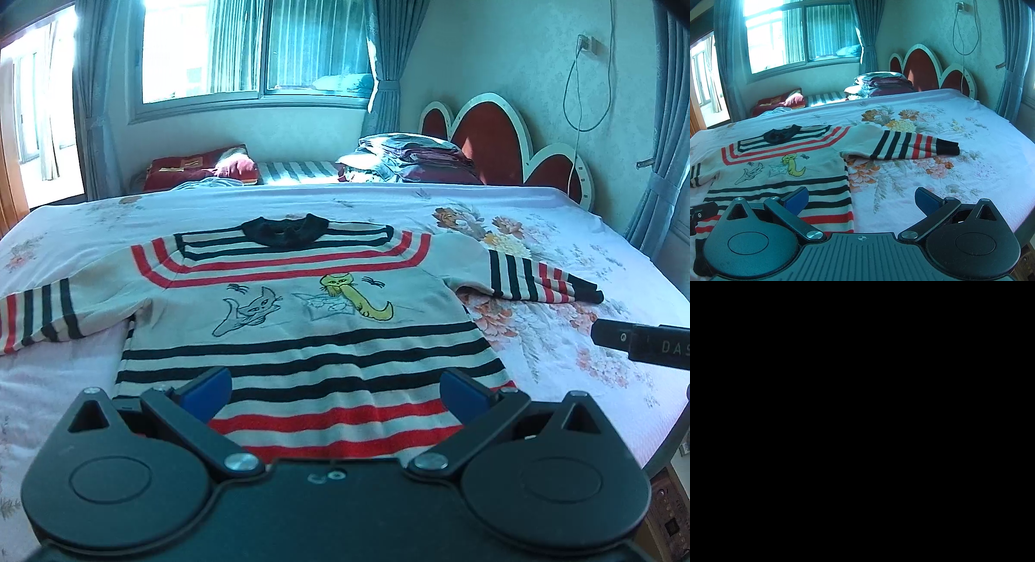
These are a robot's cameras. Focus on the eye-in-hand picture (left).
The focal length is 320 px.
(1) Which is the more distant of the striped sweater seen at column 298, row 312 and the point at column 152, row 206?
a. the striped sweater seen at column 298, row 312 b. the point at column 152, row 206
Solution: b.
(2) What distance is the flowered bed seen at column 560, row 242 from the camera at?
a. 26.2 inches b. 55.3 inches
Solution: a.
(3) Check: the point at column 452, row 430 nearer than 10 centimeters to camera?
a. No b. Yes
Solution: a.
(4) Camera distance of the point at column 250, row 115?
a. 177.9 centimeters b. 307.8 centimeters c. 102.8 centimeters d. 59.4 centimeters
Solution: a.
